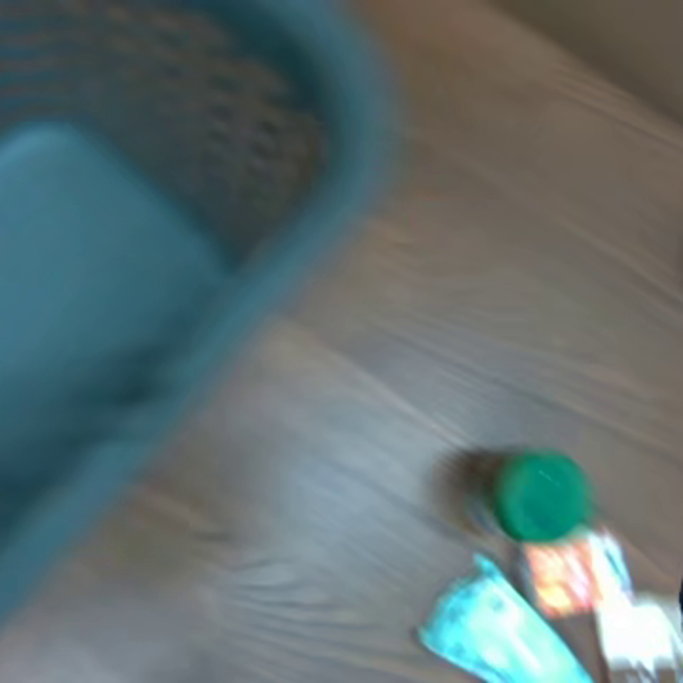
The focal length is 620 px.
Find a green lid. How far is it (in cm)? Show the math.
Position in the image: (541, 492)
Edge pixels: (542, 452), (542, 541)
Apparent span = 541 − 452 = 89 px
Physical span ≈ 5.9 cm
Depth = focal length × physical span ÷ apparent span = 620 × 5.9 ÷ 89 = 41.1 cm
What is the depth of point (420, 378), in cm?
50.8
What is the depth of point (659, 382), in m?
0.54
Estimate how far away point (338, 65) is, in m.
0.23
